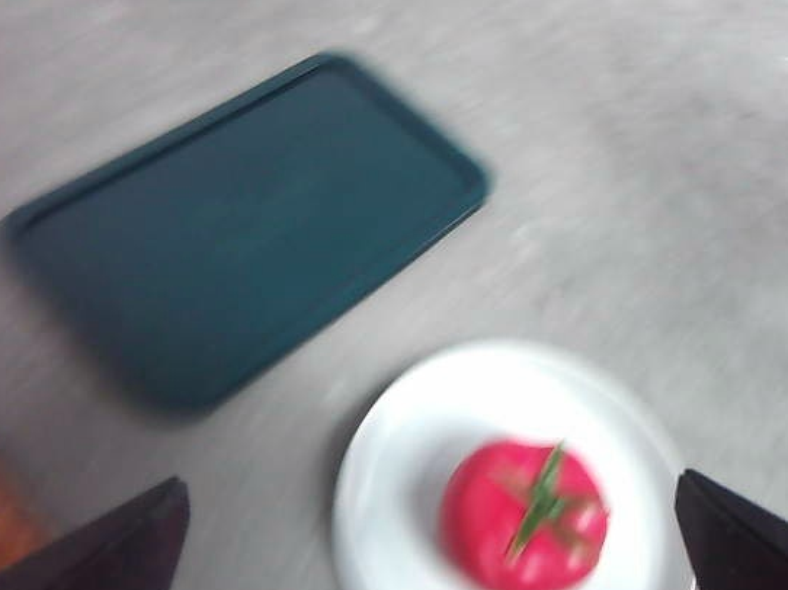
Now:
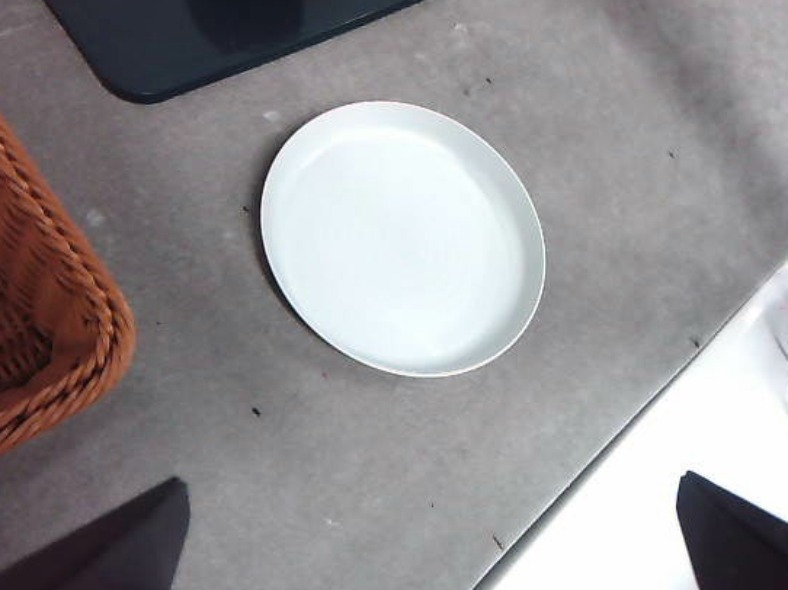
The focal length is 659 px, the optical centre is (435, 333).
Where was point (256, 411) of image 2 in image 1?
out of view
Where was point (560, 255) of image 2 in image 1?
hidden
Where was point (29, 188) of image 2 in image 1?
out of view
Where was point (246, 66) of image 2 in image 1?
[299, 343]
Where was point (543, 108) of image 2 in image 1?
[634, 299]
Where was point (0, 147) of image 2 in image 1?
hidden
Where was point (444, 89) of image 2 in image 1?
[518, 307]
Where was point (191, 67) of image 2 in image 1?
[240, 363]
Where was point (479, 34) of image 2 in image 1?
[541, 234]
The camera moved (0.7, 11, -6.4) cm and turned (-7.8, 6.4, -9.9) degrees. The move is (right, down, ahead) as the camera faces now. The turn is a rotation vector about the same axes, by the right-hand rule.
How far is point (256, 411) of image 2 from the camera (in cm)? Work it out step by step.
Match in image 1: out of view, so can't triangulate
Depth by eye: about 36.2 cm
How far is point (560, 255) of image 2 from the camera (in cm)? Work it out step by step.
Match in image 1: hidden, so can't triangulate
Depth by eye: about 47.3 cm
